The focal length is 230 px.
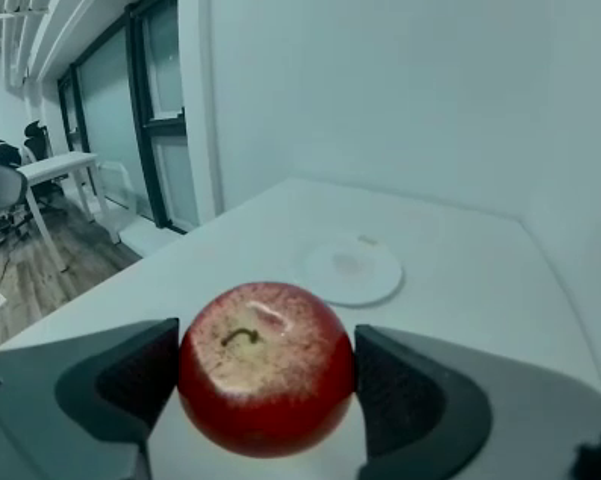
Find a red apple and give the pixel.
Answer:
[265, 367]

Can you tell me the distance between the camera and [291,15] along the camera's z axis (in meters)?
0.428

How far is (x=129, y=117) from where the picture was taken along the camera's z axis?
1.357 m

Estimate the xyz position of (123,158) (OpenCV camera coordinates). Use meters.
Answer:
(-1.646, -0.736, 1.657)

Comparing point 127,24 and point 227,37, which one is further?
point 127,24

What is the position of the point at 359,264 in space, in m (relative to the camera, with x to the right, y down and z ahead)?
(0.077, 0.032, 0.301)

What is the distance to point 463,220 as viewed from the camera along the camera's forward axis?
16.70 inches

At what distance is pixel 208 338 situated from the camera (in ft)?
0.248

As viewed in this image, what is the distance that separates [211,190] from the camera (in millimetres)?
807

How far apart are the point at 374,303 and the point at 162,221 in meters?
1.897

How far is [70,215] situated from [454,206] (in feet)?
11.274

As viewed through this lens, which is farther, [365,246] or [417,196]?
[417,196]

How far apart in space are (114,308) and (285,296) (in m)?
0.248

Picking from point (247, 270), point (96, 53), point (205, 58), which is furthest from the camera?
point (96, 53)

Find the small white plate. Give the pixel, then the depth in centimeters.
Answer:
[351,270], 29.0 centimeters

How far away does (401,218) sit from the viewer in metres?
0.424

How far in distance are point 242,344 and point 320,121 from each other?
1.933 ft

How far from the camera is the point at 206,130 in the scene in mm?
690

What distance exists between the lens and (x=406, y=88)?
0.425m
